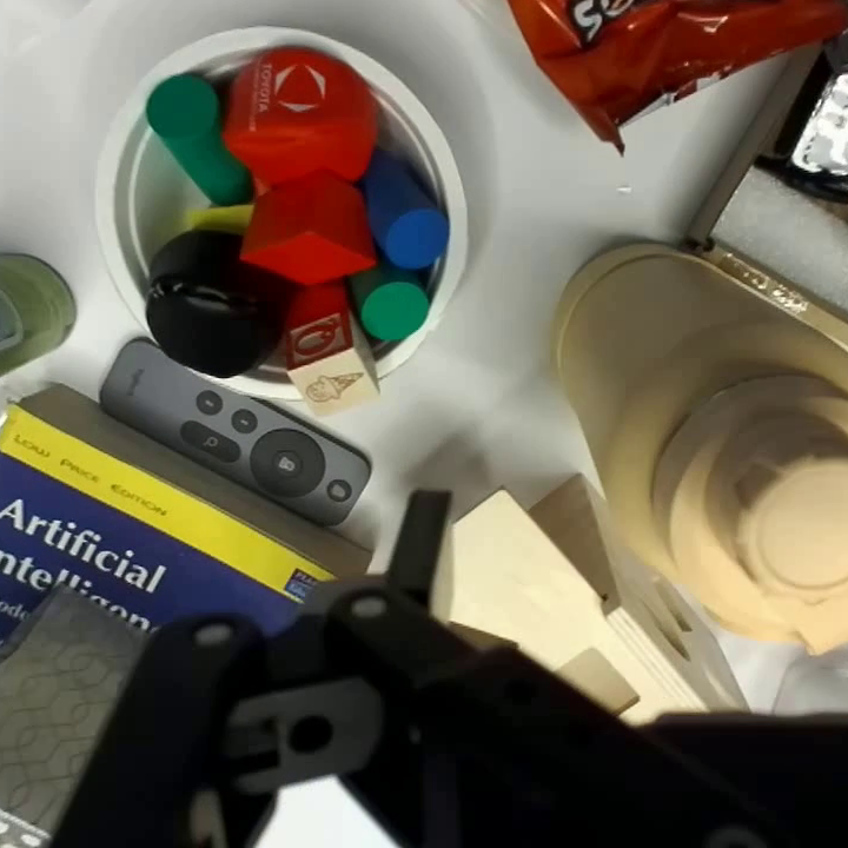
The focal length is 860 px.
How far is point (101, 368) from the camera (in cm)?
44.4
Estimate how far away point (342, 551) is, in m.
0.464
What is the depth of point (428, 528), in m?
0.139
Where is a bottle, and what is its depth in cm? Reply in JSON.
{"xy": [735, 340], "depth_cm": 25.7}
